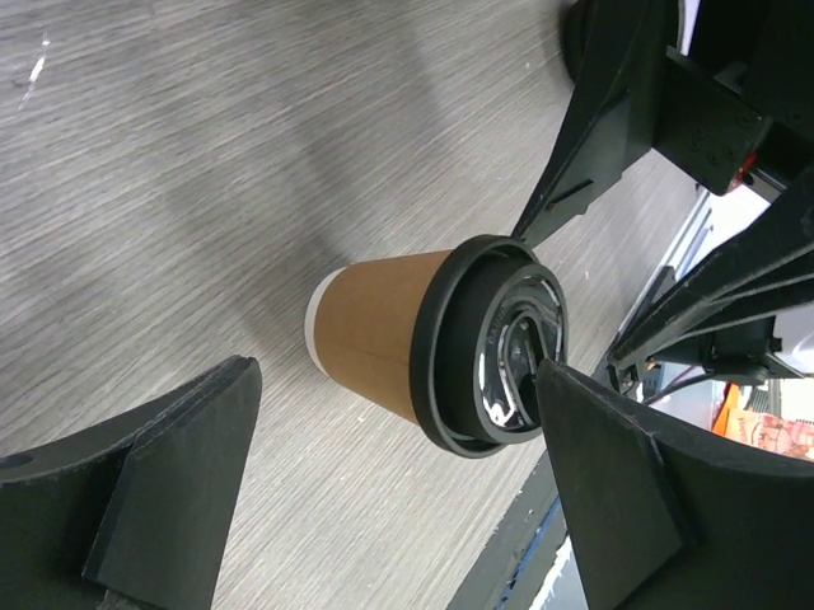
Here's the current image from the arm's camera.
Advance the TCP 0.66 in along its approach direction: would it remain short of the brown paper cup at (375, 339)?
yes
